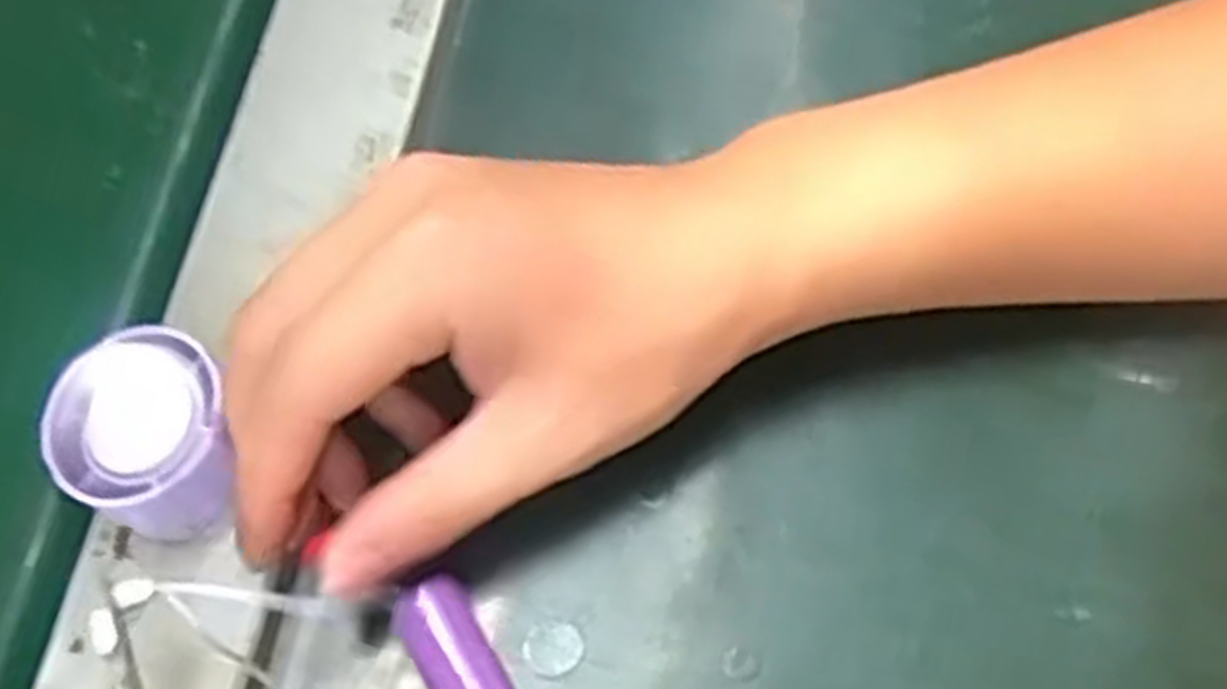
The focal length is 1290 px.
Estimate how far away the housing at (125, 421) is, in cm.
32.0
